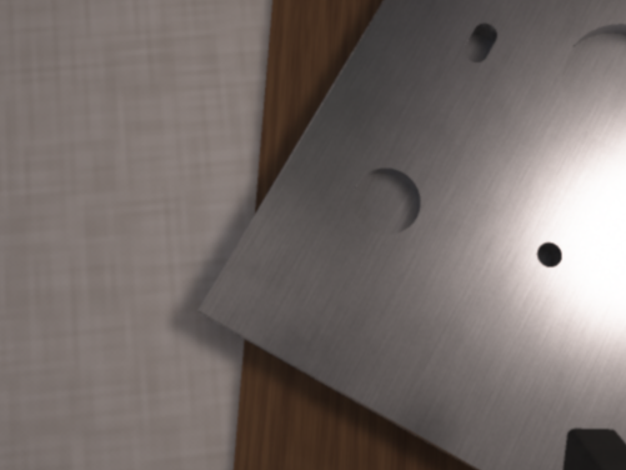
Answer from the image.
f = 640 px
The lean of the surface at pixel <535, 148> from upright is 90 deg.
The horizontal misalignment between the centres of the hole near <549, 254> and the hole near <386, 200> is 0.05 meters.
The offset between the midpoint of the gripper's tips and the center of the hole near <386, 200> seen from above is 0.07 meters.
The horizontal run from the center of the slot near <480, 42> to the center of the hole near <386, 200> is 0.06 meters.
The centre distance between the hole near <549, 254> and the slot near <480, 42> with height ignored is 0.07 meters.
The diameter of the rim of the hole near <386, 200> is 0.02 meters.
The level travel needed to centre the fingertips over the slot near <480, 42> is 0.13 meters.
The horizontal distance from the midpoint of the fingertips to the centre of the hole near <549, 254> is 0.09 meters.
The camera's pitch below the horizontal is 77 deg.
